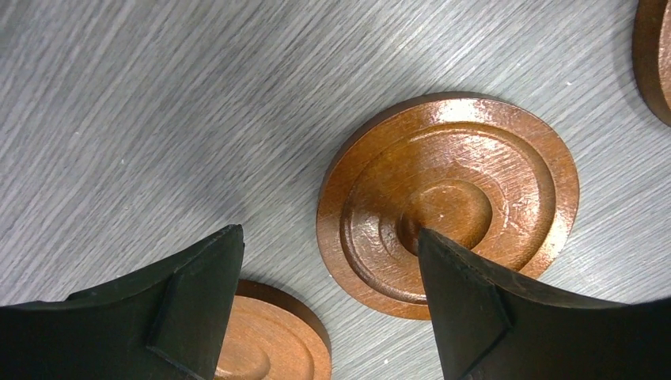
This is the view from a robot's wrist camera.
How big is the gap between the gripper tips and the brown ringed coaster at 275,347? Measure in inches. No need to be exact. 3 in.
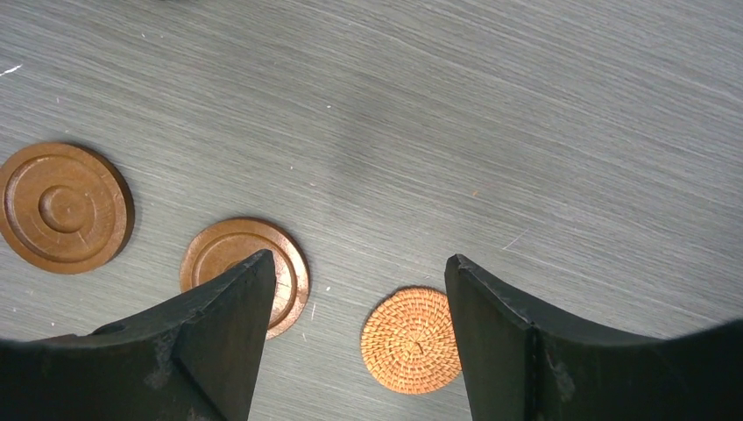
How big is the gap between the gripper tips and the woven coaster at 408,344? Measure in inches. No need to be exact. 8 in.
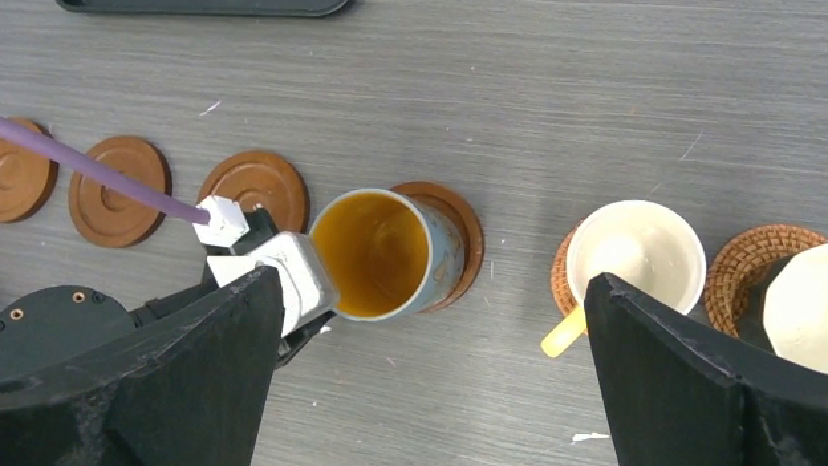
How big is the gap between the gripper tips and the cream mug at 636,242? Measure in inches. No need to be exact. 10 in.
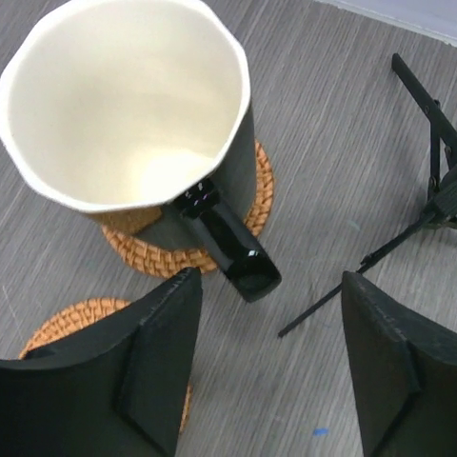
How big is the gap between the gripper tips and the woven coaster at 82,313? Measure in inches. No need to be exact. 5 in.
